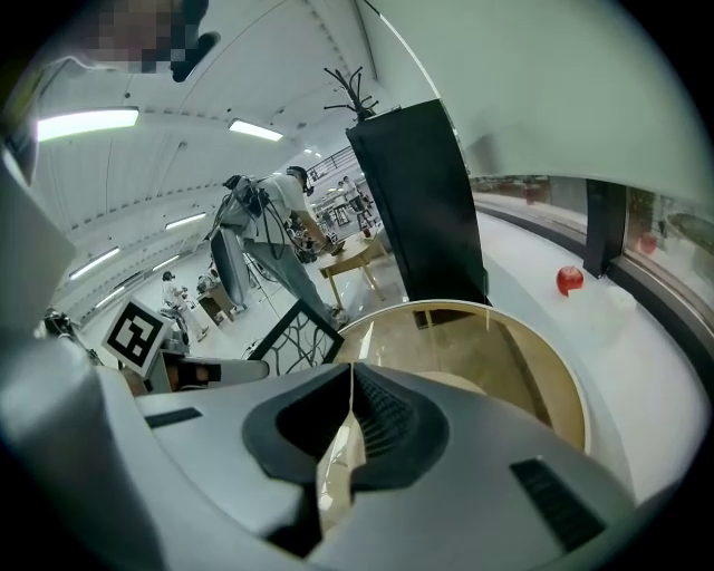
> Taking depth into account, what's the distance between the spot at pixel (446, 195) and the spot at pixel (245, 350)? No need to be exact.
About 217 centimeters.
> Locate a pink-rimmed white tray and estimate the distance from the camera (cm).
This photo doesn't show any pink-rimmed white tray.
